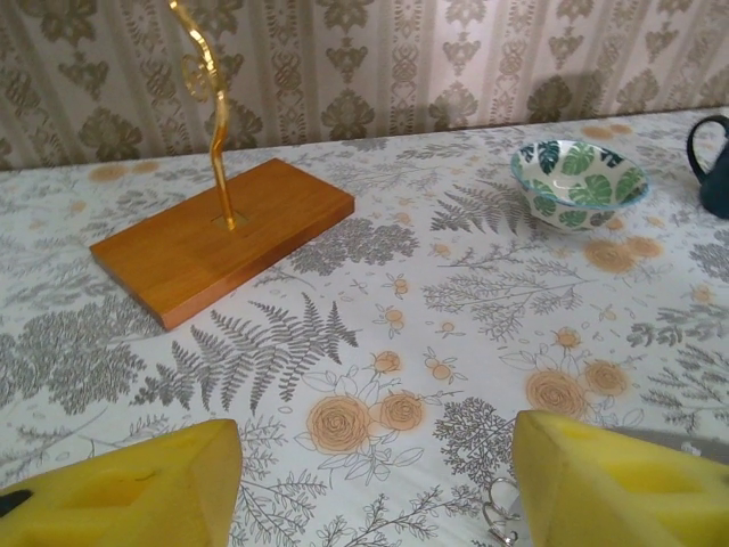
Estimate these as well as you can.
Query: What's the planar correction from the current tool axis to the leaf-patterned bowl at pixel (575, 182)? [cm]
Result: 21.3 centimeters right; 4.3 centimeters down.
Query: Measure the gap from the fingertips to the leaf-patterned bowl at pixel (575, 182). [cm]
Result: 44.3 centimeters.
